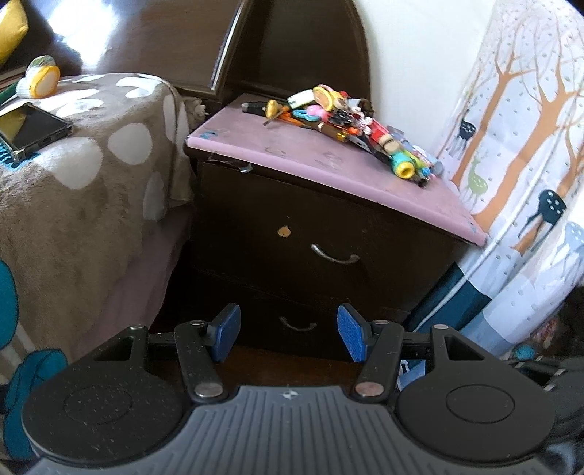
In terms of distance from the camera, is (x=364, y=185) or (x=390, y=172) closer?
(x=364, y=185)

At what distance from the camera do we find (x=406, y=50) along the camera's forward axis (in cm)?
50.1

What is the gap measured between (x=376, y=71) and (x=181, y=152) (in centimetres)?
50.4

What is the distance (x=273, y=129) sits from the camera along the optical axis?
1.306ft

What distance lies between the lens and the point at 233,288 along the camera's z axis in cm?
48.3

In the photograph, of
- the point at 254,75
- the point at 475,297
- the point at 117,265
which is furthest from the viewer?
the point at 254,75

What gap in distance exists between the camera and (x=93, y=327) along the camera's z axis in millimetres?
220

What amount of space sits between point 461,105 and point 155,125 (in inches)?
25.92

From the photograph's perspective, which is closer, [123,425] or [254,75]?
[123,425]

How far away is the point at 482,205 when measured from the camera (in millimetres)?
396

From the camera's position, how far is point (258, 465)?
3.7 cm

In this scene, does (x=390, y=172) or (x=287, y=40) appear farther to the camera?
(x=287, y=40)

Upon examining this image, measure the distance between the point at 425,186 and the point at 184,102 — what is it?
1.450 feet

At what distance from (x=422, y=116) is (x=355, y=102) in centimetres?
29.4

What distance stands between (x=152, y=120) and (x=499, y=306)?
0.63 m

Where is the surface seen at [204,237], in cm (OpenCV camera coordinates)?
(-13.3, -1.0, 41.4)

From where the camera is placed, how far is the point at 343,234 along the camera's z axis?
39.0 cm

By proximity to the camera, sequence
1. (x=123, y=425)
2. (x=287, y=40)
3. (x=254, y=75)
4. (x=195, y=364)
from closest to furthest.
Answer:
1. (x=123, y=425)
2. (x=195, y=364)
3. (x=287, y=40)
4. (x=254, y=75)

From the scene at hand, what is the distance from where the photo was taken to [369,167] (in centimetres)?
39.5

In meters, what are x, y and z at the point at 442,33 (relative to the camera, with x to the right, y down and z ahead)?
(0.385, -0.527, 0.446)

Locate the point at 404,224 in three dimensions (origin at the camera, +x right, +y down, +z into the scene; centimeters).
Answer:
(16.8, -2.8, 37.1)

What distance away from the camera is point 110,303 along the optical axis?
256 millimetres

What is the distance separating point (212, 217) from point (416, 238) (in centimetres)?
30.9
